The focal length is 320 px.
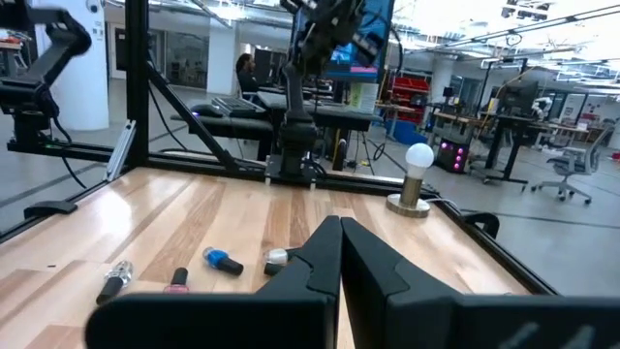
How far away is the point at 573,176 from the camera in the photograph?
5.24 meters

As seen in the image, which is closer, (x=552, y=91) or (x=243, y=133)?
(x=243, y=133)

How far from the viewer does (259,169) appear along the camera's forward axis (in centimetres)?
77.2

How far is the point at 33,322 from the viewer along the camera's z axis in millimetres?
290

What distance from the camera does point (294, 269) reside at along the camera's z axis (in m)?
0.07

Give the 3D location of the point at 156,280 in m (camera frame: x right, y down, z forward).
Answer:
(-0.182, 0.122, 0.369)

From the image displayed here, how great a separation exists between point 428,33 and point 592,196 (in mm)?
3591

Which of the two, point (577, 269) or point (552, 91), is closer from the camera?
point (577, 269)

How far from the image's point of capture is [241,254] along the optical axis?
44.9 cm

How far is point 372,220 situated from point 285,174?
24.0cm

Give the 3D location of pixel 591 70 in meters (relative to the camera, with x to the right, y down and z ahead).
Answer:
(4.358, -1.657, 4.843)

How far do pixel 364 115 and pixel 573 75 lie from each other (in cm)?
561.8

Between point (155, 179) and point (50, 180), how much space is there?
269.5cm

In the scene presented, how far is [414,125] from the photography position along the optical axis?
220.75 inches

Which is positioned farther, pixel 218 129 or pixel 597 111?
pixel 597 111

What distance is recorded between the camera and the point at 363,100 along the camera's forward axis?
1251 millimetres

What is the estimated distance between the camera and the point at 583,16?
15.407 ft

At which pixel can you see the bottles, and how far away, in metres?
[280, 257], 0.437 metres
